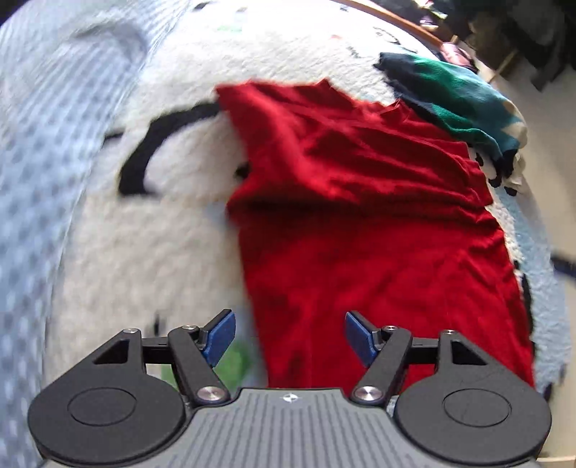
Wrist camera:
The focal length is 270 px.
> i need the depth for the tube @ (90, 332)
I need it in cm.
I can't find the tube in this picture.
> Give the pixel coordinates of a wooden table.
I don't see any wooden table in this image.
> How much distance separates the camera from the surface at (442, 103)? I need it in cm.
Around 39.9 cm.
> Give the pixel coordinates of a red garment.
(360, 201)
